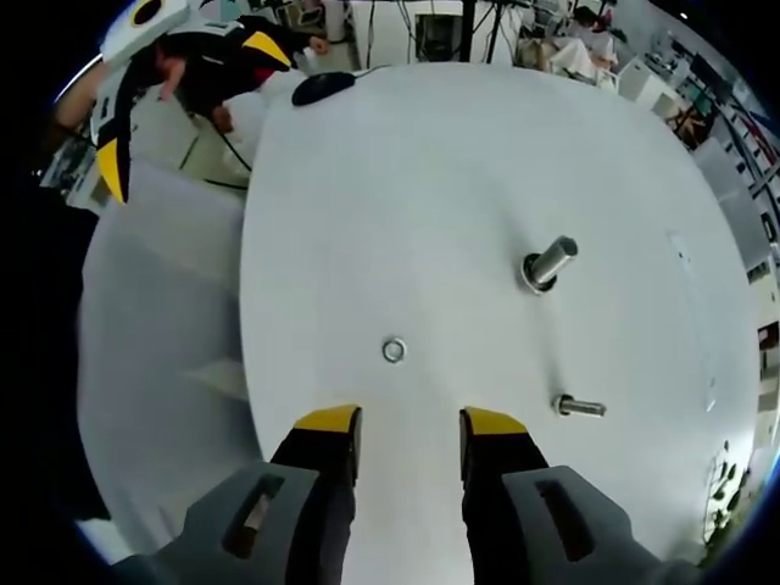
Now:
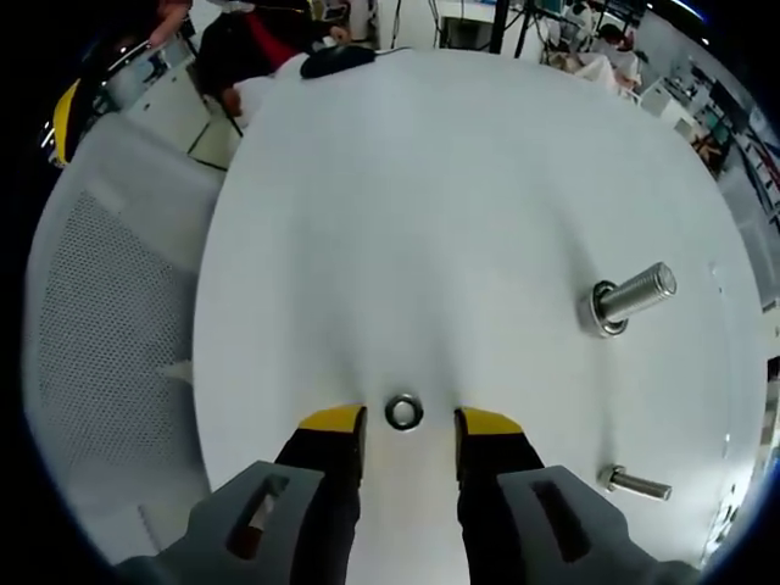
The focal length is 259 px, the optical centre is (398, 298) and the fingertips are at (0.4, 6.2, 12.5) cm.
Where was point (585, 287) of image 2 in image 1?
[520, 257]
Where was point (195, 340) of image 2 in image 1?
[243, 343]
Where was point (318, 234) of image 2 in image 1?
[325, 243]
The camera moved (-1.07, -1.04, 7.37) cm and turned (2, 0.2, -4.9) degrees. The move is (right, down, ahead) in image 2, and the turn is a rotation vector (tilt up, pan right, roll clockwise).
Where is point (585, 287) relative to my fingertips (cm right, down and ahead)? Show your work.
Same point in image 1: (520, 257)
Lens distortion: too large to triangulate
Estimated depth ≈ 14.0 cm
Right of the camera ≈ 12.5 cm
Down from the camera ≈ -0.8 cm
From the fingertips = (right, down, depth) - fingertips = (12.5, -0.8, 14.0) - (0.4, 6.2, 12.5) = (12.1, -7.0, 1.5) cm
Would the fingertips close on that exact spot? no
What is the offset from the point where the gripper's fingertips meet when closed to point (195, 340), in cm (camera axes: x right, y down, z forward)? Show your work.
Same point in image 1: (243, 343)
Lens distortion: too large to triangulate
Estimated depth ≈ 13.4 cm
Right of the camera ≈ -13.7 cm
Down from the camera ≈ 2.9 cm
From the fingertips = (right, down, depth) - fingertips = (-13.7, 2.9, 13.4) - (0.4, 6.2, 12.5) = (-14.1, -3.3, 0.9) cm
Would the fingertips close on that exact spot? no
